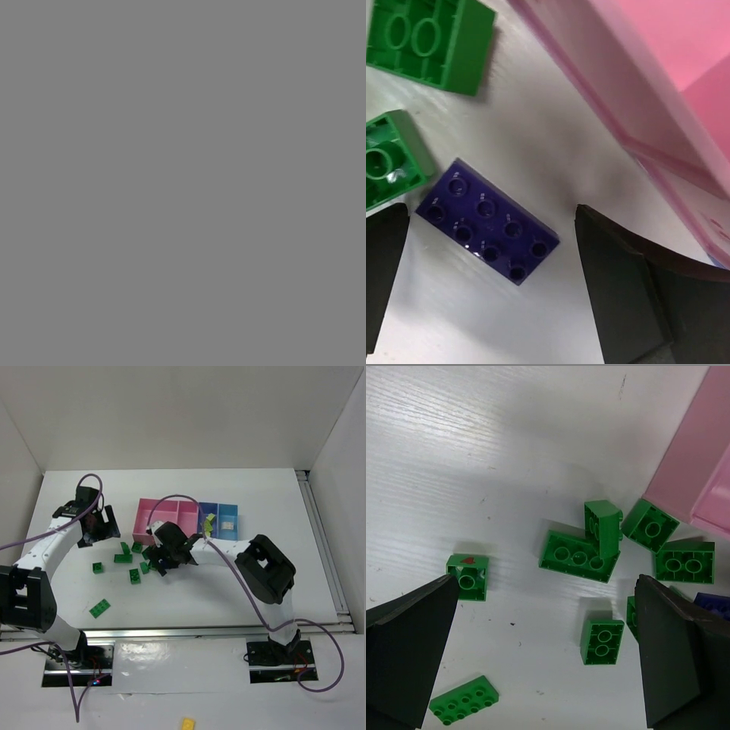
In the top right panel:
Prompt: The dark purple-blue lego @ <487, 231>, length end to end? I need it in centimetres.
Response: Roughly 6.2 centimetres.

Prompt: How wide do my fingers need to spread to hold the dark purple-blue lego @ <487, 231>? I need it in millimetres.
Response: It measures about 32 millimetres.

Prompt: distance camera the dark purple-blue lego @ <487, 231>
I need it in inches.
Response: Roughly 5.7 inches.

